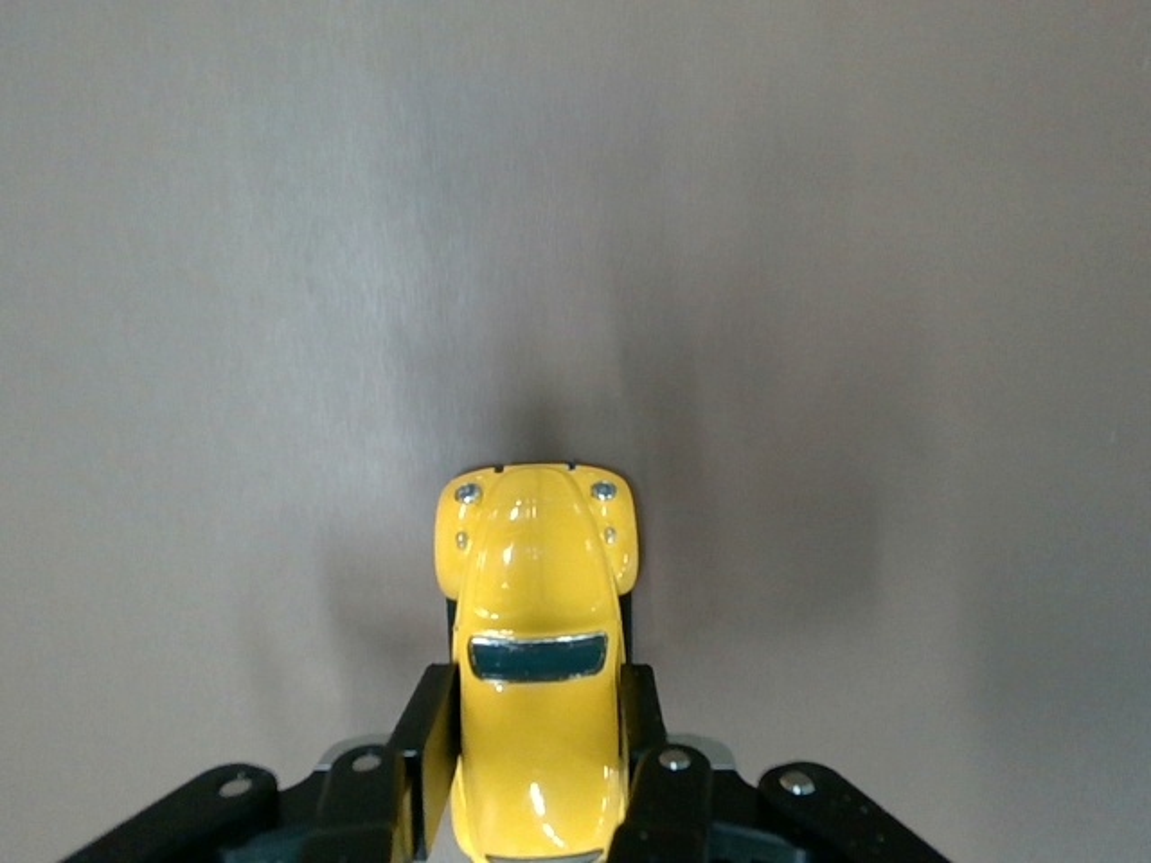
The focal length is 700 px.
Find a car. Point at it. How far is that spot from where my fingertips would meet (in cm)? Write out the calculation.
Where the fingertips would meet: at (537, 702), depth ≈ 16.4 cm
Car: at (535, 666), depth ≈ 14.8 cm
Ahead = object depth - fingertip depth = 14.8 - 16.4 = -1.6 cm
Right of the fingertips ≈ 0.1 cm
Down from the fingertips ≈ -1.4 cm
Total distance = sqrt(ahead^2 + right^2 + down^2) = sqrt((-1.6)^2 + 0.1^2 + (-1.4)^2) = 2.1 cm
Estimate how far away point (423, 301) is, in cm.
16.8
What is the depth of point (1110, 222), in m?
0.176
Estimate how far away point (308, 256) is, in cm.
16.5
